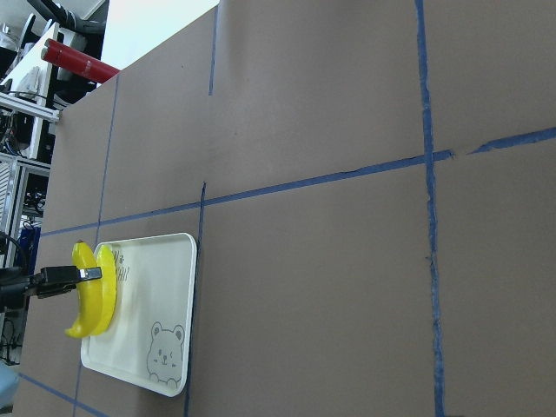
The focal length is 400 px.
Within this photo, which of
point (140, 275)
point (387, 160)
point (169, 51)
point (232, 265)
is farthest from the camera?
point (169, 51)

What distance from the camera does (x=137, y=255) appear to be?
81.3 cm

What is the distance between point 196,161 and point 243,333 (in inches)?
12.84

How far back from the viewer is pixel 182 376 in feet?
2.109

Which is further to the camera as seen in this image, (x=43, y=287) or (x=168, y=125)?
(x=168, y=125)

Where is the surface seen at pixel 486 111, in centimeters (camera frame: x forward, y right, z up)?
(40.6, 21.0, 9.7)

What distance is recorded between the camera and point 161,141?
84.0 centimetres

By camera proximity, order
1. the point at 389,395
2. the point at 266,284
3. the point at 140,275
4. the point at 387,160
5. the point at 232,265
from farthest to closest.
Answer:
the point at 140,275 > the point at 232,265 > the point at 266,284 > the point at 387,160 > the point at 389,395

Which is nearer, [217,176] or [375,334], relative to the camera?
[375,334]

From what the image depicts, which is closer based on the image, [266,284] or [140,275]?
[266,284]

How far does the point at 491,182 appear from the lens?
392mm

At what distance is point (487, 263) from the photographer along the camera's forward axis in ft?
1.248

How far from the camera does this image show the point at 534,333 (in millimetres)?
346

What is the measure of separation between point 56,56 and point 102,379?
88.6 cm

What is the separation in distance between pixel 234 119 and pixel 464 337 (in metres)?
0.479

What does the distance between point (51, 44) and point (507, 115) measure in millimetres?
1193

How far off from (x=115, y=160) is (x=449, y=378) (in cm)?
85.3

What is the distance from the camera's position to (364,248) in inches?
18.58

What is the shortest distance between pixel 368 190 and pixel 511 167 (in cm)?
15.2

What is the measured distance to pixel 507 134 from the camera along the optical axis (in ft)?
1.278

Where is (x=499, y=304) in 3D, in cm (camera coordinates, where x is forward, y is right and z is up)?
(36.8, 20.3, -8.9)

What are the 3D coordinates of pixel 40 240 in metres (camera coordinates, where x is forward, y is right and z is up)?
(1.220, -0.726, -0.101)

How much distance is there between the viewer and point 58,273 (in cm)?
72.8
